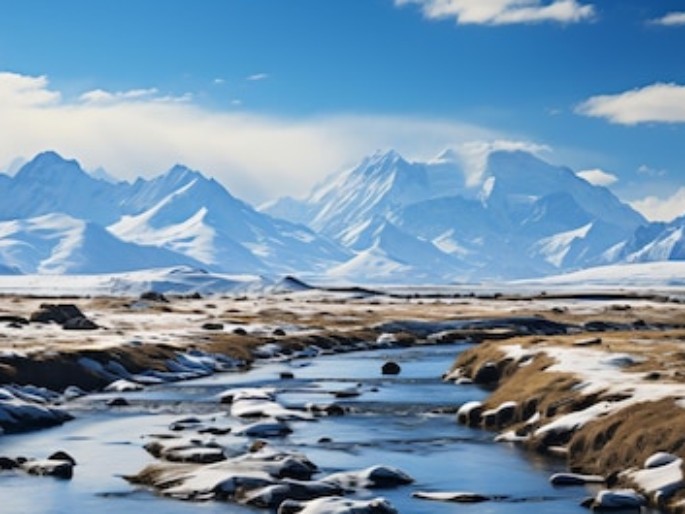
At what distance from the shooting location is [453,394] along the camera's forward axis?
235ft

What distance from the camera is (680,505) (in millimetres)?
35307

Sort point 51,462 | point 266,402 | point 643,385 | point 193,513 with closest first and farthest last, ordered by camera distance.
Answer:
point 193,513, point 51,462, point 643,385, point 266,402

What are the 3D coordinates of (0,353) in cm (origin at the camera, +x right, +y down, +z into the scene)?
(-2278, 647, 7252)

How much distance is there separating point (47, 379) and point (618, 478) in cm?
4323

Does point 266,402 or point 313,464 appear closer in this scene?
point 313,464

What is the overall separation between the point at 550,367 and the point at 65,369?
32594mm

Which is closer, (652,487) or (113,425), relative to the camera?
(652,487)

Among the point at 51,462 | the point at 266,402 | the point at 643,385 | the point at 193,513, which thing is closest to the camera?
the point at 193,513

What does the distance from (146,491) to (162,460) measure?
613cm

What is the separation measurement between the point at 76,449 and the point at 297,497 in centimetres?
1562

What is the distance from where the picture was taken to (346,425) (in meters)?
57.1

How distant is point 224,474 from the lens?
129ft

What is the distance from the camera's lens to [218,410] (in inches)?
2466

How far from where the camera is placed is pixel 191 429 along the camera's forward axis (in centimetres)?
5355

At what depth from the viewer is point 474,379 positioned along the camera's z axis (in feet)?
262

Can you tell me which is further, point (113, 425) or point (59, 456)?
point (113, 425)

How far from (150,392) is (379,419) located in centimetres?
2007

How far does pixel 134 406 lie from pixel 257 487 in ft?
94.5

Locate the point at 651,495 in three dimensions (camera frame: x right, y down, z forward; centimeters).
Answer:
(1037, 804, 3707)

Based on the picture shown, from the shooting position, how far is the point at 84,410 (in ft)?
207

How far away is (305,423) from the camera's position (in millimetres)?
57212

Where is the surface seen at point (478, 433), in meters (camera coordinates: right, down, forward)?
(6.67, 8.69, 53.99)
